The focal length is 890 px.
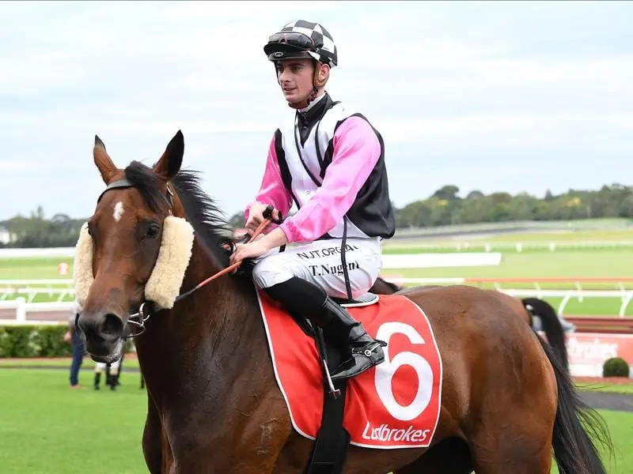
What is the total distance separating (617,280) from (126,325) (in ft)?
58.3

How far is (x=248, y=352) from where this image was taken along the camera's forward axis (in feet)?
11.0

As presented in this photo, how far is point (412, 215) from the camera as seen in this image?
39875 mm

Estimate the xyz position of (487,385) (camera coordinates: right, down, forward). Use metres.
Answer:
(0.74, 0.64, 3.85)

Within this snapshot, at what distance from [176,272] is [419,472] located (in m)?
1.79

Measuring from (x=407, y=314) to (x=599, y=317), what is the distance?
1697cm

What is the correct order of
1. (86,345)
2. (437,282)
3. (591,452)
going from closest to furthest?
(86,345)
(591,452)
(437,282)

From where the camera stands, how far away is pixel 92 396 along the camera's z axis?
13.1m

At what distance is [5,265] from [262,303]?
4417 centimetres

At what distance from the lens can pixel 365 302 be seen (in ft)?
12.4

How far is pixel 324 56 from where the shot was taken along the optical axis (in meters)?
3.71

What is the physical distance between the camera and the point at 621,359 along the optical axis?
15.6 m

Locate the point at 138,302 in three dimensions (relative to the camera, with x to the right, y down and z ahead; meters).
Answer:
(-0.60, 0.22, 2.98)

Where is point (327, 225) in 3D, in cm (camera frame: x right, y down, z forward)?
(4, -4, 348)

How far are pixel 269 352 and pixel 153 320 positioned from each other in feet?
1.54

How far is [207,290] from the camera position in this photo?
10.9ft

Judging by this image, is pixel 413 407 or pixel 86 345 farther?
pixel 413 407

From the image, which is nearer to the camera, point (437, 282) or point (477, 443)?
point (477, 443)

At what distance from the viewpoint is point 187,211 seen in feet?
11.0

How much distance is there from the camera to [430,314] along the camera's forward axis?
3.89 metres

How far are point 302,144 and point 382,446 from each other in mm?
1293

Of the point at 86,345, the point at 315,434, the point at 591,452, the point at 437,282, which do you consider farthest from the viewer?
the point at 437,282
